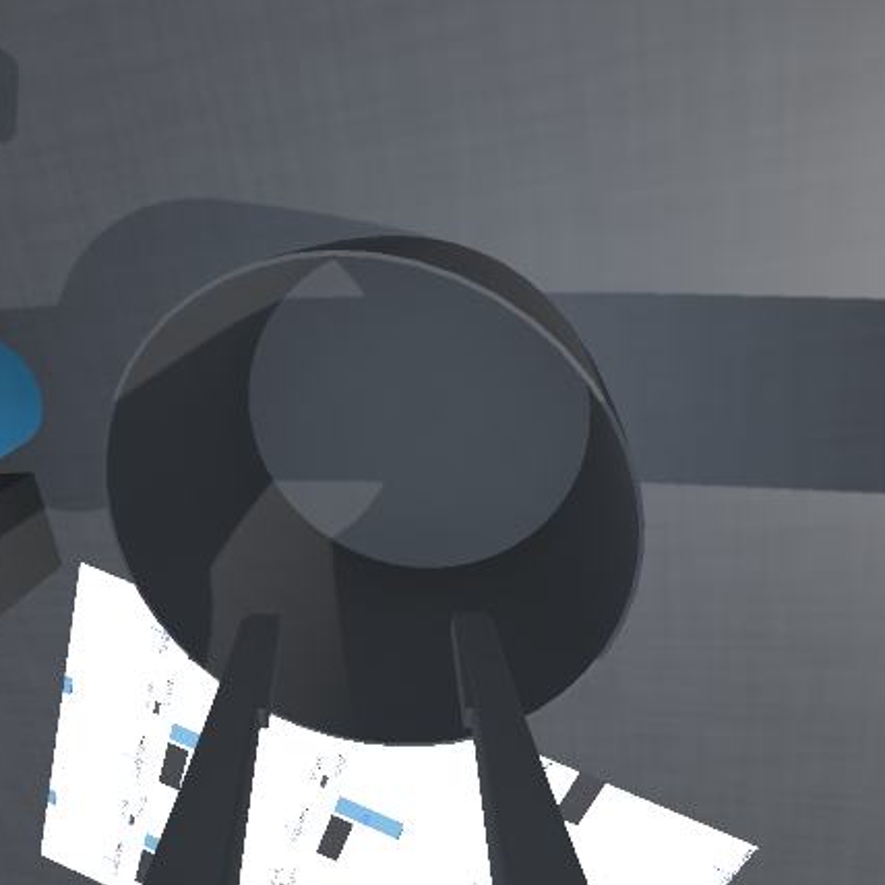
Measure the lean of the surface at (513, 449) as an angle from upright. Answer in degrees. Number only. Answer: 90
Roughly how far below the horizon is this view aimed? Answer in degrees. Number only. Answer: 66
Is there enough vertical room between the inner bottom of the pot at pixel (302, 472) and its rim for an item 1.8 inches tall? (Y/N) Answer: Y
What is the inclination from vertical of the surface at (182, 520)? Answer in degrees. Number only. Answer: 2
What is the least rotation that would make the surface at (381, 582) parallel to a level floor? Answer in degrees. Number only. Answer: 84
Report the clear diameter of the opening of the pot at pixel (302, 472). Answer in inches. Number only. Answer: 4.9
